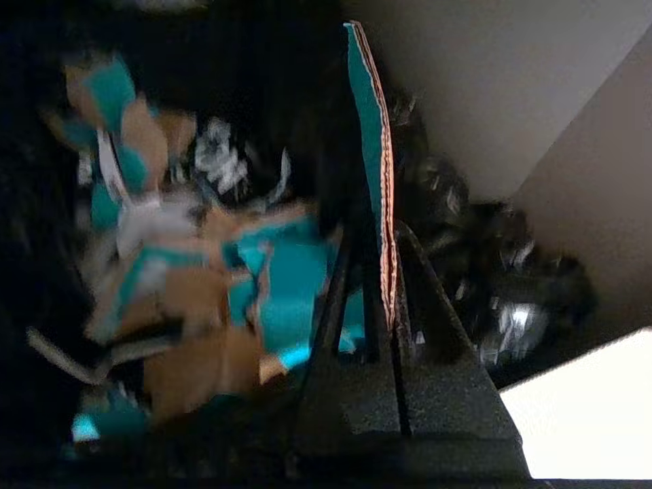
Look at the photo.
What distance is the spot at pixel (574, 175) from the camera at? Answer in centimetres.
23.5

Say whether the spot at pixel (511, 25) is located less than 59 cm from the camera that shot this.
Yes

Please tell me the depth of the spot at pixel (608, 79) as seen from the camera. Answer in centimetres.
20.5

Please tell me the depth of the spot at pixel (582, 155) as seen from the camera. Answer in centimetres.
22.8

How far does the camera sit from the spot at pixel (600, 261)? Answer in centimetres.
23.3

Kindly provide the distance between the spot at pixel (608, 49) and the spot at pixel (574, 175). Answer in centimetres.
6.3

